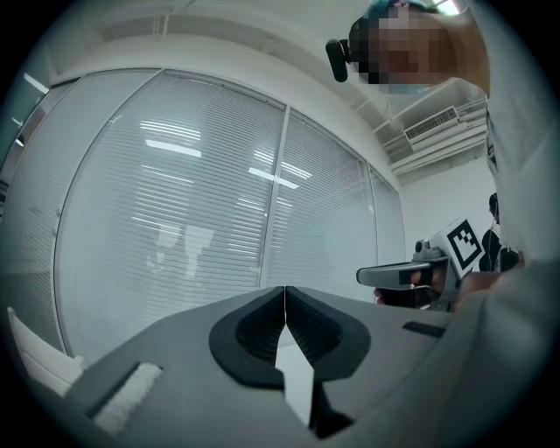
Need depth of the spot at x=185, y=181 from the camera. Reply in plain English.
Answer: Maybe 0.502 meters.
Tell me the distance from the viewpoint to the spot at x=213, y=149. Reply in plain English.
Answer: I'd say 0.577 meters.
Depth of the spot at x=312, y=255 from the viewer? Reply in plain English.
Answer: About 0.751 meters.
